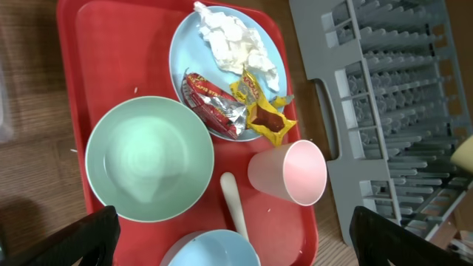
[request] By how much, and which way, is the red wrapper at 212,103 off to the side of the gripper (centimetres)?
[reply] Looks like 2.6 cm left.
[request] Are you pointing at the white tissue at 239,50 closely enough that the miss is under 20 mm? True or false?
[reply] False.
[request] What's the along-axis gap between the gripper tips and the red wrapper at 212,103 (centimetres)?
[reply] About 17.9 cm along the axis.
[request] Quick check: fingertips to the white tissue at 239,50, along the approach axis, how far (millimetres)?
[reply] 253 mm.
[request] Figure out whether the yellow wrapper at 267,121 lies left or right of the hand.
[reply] Right, I think.
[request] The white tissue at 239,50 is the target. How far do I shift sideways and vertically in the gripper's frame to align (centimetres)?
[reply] In the tool frame, pointing the fingers straight at the white tissue at 239,50 calls for a shift of 0.3 cm right and 3.3 cm up.
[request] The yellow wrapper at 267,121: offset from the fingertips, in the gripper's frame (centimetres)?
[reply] Go 3.8 cm right, 4.8 cm down and 21.0 cm forward.
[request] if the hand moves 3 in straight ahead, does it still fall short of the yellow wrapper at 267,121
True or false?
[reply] True.
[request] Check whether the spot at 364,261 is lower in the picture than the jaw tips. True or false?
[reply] True.
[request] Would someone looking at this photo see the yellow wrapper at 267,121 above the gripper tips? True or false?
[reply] True.
